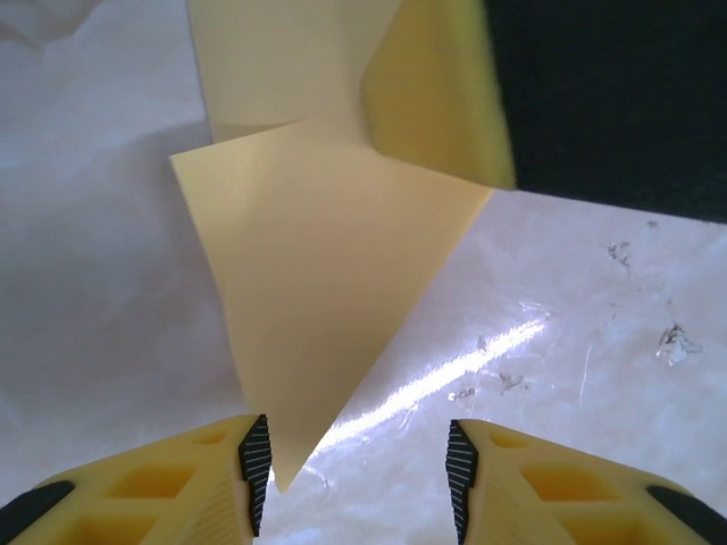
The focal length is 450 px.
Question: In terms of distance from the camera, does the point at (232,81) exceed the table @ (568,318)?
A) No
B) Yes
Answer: A)

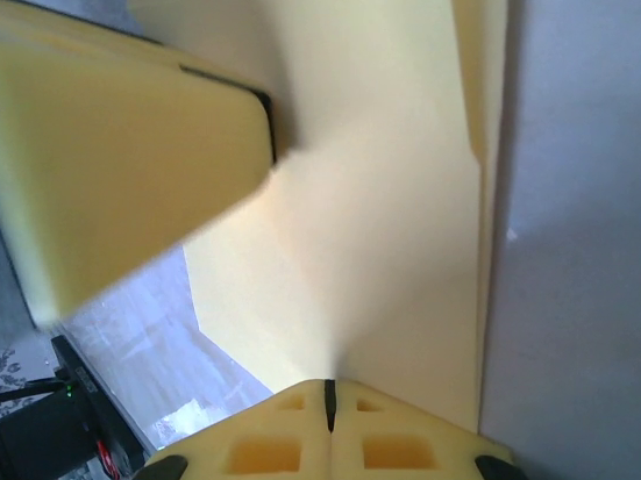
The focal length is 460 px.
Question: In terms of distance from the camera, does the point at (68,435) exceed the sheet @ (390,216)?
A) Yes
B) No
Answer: A)

